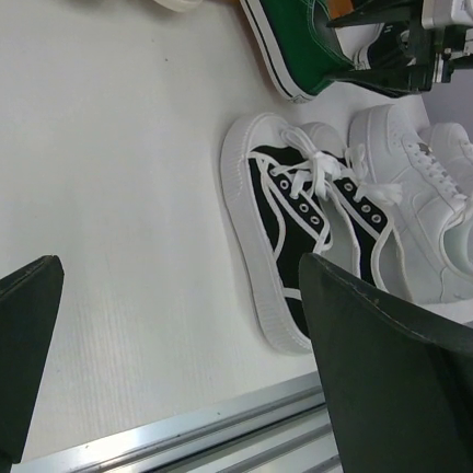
1. After turning this image 90 degrees to the right, is the white shoe @ (435, 216) in the top or bottom half?
1. bottom
2. top
1. bottom
2. If the white shoe @ (435, 216) were moved to the opposite side of the gripper, would it then be to the right of the gripper from the camera's view?
1. yes
2. no
2. no
